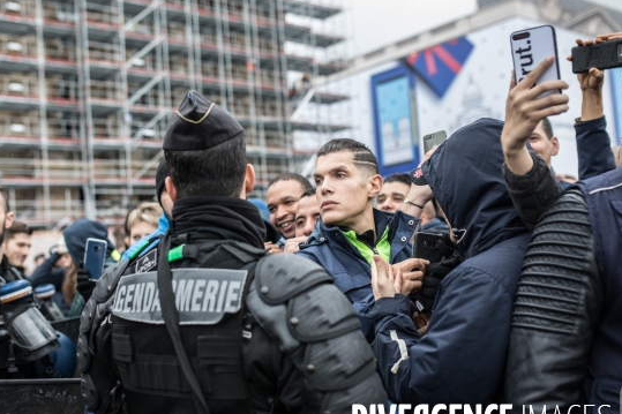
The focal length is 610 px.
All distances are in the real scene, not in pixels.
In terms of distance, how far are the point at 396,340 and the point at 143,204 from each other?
3016mm

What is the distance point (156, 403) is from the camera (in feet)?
5.48

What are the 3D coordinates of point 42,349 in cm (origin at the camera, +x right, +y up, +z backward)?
(-137, -73, -308)

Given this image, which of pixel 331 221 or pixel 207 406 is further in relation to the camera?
pixel 331 221

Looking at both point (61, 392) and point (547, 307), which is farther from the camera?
point (61, 392)

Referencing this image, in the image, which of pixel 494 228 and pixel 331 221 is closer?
pixel 494 228

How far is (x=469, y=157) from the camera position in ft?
6.02

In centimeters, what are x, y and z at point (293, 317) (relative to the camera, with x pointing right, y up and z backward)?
(-4, -27, -148)

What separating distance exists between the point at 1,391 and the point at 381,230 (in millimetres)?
1757

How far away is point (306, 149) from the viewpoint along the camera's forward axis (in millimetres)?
34508

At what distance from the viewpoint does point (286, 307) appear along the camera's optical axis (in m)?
1.51

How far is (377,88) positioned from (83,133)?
13.7m

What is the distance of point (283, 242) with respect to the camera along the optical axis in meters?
3.69

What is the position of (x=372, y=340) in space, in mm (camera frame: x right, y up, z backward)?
(229, -502, -2278)

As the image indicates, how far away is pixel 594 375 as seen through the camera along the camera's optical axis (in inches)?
60.1

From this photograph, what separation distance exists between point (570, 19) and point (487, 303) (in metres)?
45.4

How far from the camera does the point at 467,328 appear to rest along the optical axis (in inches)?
64.3

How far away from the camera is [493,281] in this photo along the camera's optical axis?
1654 millimetres

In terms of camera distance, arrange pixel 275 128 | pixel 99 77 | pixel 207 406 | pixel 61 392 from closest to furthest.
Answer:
pixel 207 406
pixel 61 392
pixel 99 77
pixel 275 128

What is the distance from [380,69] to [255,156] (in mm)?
7976

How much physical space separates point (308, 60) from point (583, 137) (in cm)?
3344

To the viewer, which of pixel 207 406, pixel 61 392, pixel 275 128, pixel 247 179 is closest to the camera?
pixel 207 406

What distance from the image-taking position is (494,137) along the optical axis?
184cm
